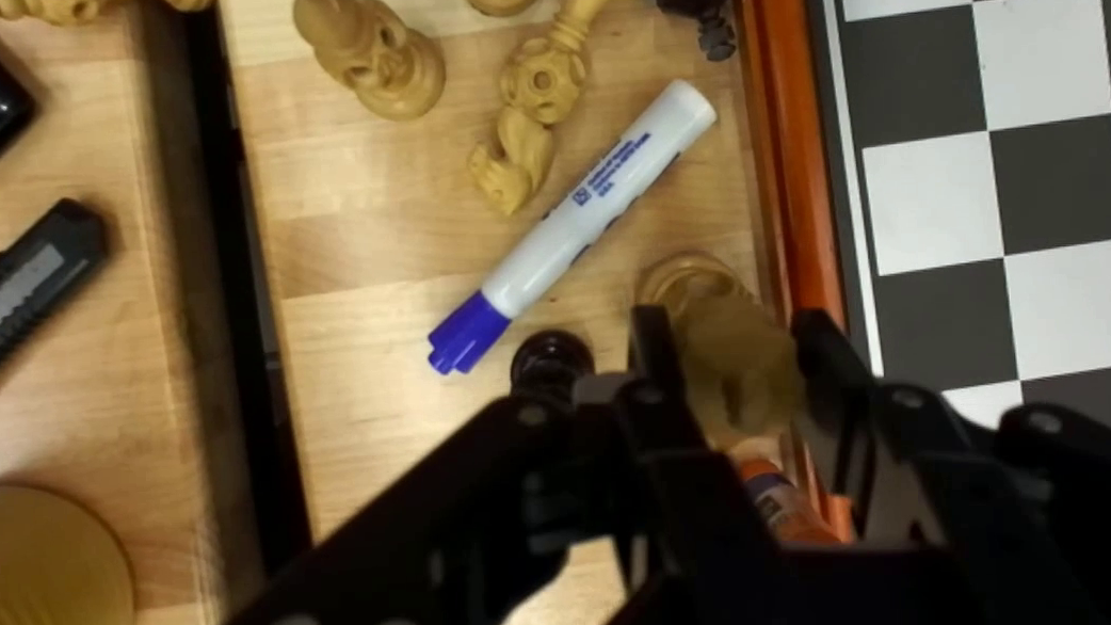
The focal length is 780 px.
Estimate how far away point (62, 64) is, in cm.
25.6
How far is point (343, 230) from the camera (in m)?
0.260
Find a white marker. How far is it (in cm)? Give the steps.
Pixel: (595, 202)
Edge pixels: (432, 368), (701, 94)
Size in the image = sqrt((701 - 432)^2 + (368 - 94)^2) = 384 px
Actual size ≈ 12.0 cm
Distance = focal length * actual size / size in the image = 780 * 12.0 / 384 = 24.4 cm
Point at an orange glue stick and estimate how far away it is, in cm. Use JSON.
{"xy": [786, 500], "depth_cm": 23.8}
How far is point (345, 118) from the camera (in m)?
0.258
